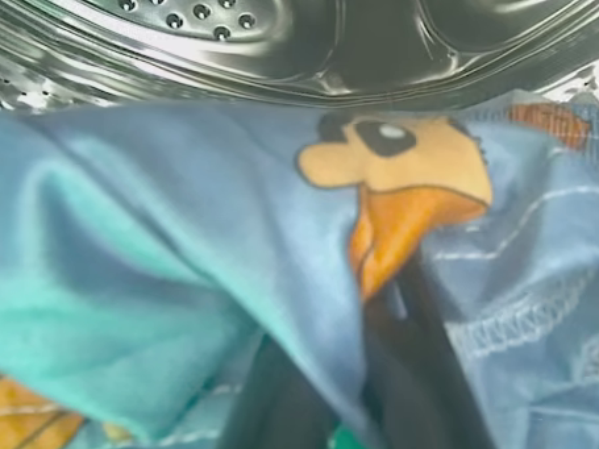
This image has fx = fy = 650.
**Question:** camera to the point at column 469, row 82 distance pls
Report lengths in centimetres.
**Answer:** ~31.9 cm

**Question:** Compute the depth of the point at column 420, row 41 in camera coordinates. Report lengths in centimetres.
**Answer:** ~32.0 cm

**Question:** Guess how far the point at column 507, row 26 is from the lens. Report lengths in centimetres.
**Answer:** ~31.0 cm

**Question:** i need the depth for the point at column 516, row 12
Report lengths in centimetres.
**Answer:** ~30.6 cm

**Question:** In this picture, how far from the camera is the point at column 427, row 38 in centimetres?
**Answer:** ~31.9 cm

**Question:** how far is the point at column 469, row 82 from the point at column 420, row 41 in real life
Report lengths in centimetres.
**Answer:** ~3.3 cm

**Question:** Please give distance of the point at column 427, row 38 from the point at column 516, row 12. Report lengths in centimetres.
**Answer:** ~4.7 cm

